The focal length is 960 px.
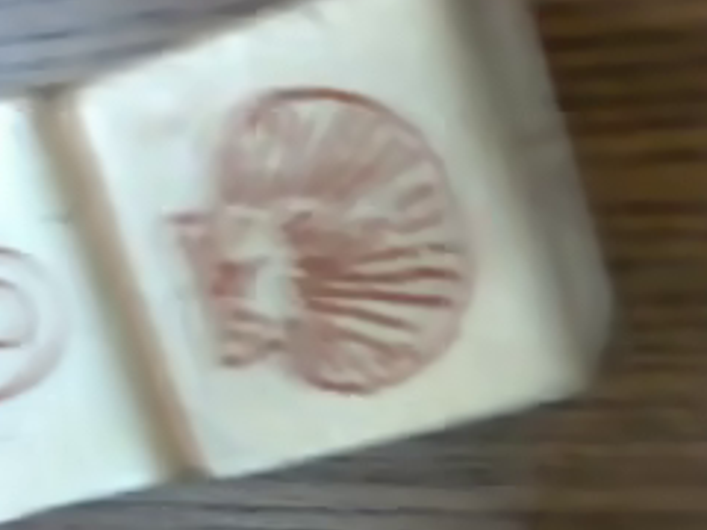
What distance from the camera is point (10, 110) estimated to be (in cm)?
7.1

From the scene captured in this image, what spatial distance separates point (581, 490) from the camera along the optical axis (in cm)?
9.4

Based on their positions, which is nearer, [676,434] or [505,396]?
[505,396]

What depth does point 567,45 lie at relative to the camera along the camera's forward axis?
0.286ft

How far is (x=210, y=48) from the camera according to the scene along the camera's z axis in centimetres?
6.5

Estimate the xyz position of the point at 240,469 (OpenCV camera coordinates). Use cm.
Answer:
(-0.8, 1.5, 7.1)

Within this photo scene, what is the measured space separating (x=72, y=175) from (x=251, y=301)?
1.6cm

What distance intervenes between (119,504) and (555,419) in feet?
0.16

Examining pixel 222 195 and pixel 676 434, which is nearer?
pixel 222 195

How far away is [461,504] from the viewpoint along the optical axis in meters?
0.10

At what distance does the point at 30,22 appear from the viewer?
104 mm

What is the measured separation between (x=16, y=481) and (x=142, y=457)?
0.01 meters

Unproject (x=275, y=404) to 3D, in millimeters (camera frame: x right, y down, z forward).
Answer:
(-5, 10, 69)

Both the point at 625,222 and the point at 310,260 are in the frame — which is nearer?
the point at 310,260

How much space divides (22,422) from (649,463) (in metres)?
0.06

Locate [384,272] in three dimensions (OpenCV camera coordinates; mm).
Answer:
(2, 1, 64)

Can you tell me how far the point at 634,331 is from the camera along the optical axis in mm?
90

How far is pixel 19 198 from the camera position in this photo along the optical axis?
7.3 centimetres

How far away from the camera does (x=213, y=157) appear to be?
0.07m

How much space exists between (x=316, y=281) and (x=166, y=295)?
11mm
